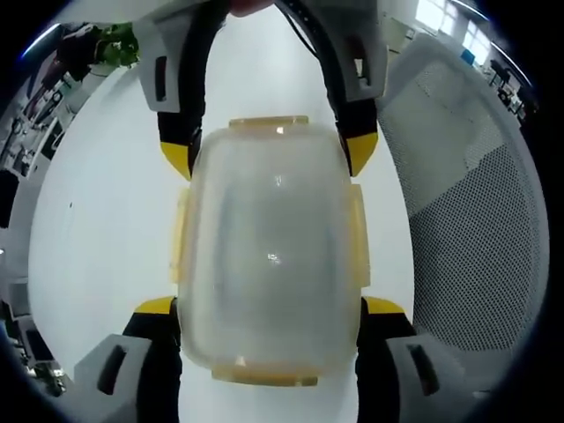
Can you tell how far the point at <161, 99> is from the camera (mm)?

Looking through the camera, the point at <161, 99> is about 75mm away.

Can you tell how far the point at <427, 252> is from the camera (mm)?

Looking through the camera, the point at <427, 252> is about 166mm away.

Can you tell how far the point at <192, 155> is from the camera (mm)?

Looking through the camera, the point at <192, 155> is about 112mm away.

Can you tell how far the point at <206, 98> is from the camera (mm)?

Looking through the camera, the point at <206, 98> is about 261mm away.

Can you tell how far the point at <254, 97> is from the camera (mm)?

Looking through the camera, the point at <254, 97> is about 250mm away.

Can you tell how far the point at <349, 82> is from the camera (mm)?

Looking through the camera, the point at <349, 82> is about 70mm away.

